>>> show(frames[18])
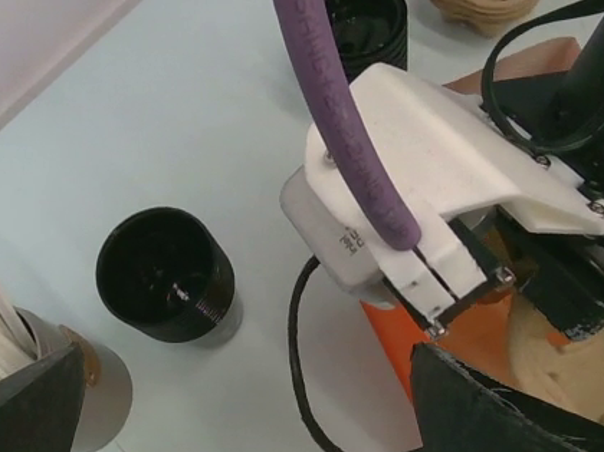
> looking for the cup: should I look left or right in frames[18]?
left
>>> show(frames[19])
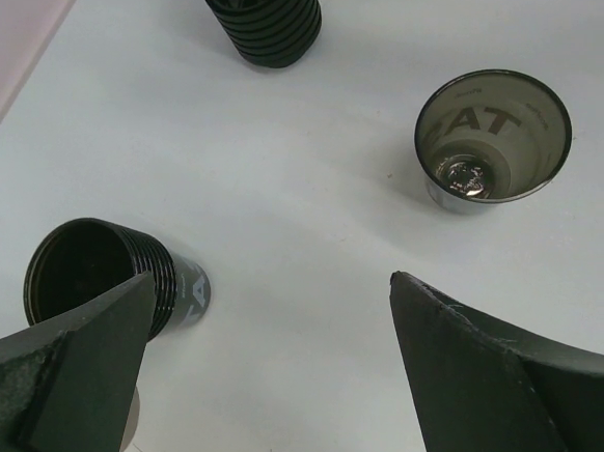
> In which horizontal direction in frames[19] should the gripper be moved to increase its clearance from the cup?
left
